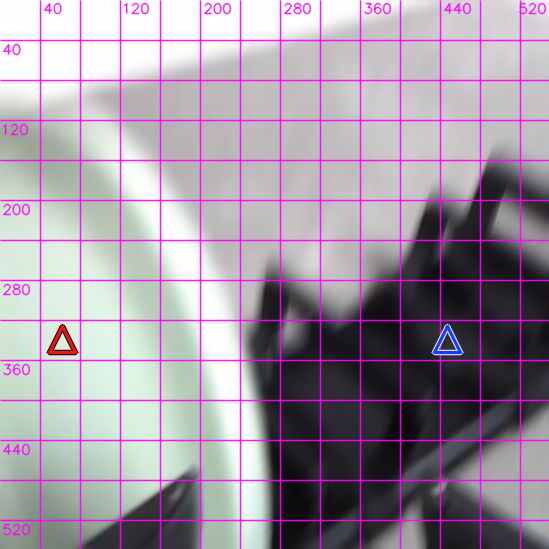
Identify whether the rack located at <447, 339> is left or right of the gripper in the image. right
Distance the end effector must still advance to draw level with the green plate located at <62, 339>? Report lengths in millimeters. 96
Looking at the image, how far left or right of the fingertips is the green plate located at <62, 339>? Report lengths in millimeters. left by 82
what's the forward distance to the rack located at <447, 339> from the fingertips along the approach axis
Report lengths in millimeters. 242
